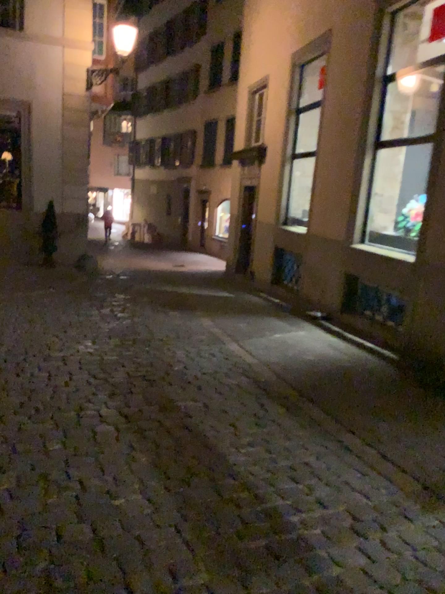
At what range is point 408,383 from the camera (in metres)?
4.47

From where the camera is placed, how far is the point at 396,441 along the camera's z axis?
10.9 feet

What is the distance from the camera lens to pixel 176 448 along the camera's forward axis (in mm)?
2928

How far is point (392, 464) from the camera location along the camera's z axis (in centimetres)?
299

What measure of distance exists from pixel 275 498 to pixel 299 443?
2.47ft

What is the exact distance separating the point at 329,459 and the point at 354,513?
57 centimetres

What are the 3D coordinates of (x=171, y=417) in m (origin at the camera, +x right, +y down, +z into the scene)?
(-0.35, 0.89, 3.38)

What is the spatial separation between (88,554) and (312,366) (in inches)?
130

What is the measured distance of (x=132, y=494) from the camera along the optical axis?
2.37 metres

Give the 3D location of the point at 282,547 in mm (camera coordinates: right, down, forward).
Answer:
(265, 1112, 2096)

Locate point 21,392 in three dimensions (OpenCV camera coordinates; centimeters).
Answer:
(-145, 74, 351)

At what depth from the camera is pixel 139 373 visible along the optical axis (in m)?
4.25

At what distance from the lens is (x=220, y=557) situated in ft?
6.51

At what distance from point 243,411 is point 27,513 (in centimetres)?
184

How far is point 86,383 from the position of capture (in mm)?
3857

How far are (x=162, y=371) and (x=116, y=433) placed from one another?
4.53 ft

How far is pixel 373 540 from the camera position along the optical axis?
2.22 meters
